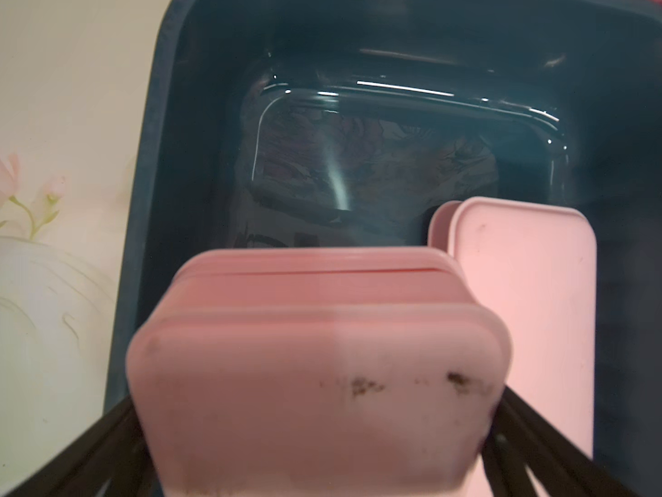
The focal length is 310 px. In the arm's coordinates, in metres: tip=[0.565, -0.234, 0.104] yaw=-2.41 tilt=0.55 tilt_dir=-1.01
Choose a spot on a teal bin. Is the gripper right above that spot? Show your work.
Teal bin: pixel (366, 85)
Spot straight below the gripper: (310, 318)
Gap right in the image ≈ 0.035 m
Gap up in the image ≈ 0.131 m
Image right, in the arm's axes = (cos(yaw), sin(yaw)) = (cos(-2.41), sin(-2.41)) = (-0.744, -0.668)
Image up, in the arm's axes = (-sin(yaw), cos(yaw)) = (0.668, -0.744)
Move = gap right · image right + gap up · image up = 0.035 · (-0.744, -0.668) + 0.131 · (0.668, -0.744) = (0.061, -0.121) m
New position = tip + move = (0.565, -0.234) + (0.061, -0.121) = (0.626, -0.355) m
Length of the move = √(0.061² + (-0.121)²) = 0.136 m
Lined up (within 0.02 m)? 0.136 ≥ 0.02, so no
